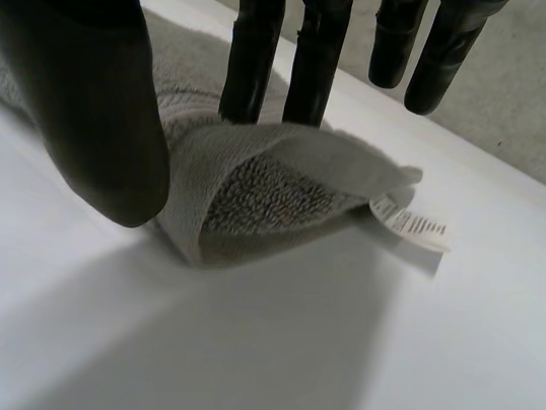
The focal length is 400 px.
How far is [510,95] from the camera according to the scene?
1.779 ft

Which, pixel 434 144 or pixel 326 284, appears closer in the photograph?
pixel 326 284

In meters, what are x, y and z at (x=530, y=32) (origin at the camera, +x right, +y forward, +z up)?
(0.331, 0.514, 0.222)

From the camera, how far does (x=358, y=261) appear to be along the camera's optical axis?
1.018 feet

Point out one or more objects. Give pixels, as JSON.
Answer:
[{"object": "small white label", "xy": [409, 223]}]

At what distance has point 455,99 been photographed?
584mm

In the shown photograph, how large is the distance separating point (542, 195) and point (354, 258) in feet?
1.157

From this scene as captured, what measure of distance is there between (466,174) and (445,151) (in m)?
0.049

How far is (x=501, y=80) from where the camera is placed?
1.787 ft

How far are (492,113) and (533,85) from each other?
57 millimetres

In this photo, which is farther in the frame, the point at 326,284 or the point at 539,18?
the point at 539,18

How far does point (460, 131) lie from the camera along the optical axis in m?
0.590

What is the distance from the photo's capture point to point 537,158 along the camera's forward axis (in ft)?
1.776

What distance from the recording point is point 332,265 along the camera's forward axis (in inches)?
11.78

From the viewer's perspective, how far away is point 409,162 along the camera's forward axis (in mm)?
474

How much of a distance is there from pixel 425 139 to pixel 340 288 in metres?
0.344

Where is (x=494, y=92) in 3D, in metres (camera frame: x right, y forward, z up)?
(0.306, 0.553, 0.155)
